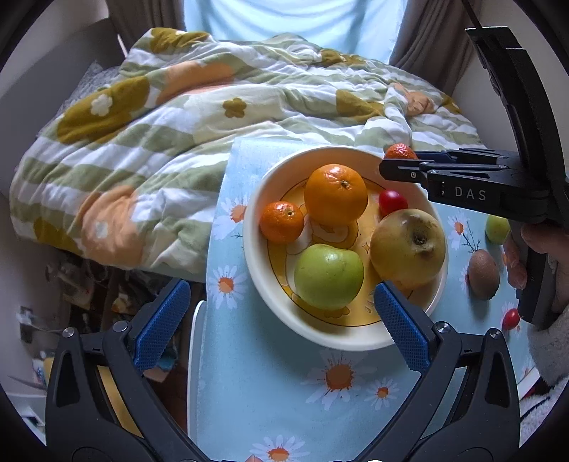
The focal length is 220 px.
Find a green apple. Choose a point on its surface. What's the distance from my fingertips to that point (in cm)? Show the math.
Where the fingertips would meet: at (282, 274), depth ~ 13.1 cm
Green apple: at (329, 275), depth ~ 13.9 cm
Ahead = object depth - fingertip depth = 13.9 - 13.1 = 0.8 cm
Right of the fingertips ~ 3.0 cm
Down from the fingertips ~ 0.3 cm
Total distance = sqrt(ahead**2 + right**2 + down**2) = sqrt(0.8**2 + 3.0**2 + 0.3**2) = 3.1 cm
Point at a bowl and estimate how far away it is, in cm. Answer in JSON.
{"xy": [354, 328], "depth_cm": 16.2}
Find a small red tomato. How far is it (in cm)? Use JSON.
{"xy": [392, 201], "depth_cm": 20.6}
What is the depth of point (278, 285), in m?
0.18
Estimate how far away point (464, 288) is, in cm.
19.2
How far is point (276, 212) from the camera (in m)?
0.18
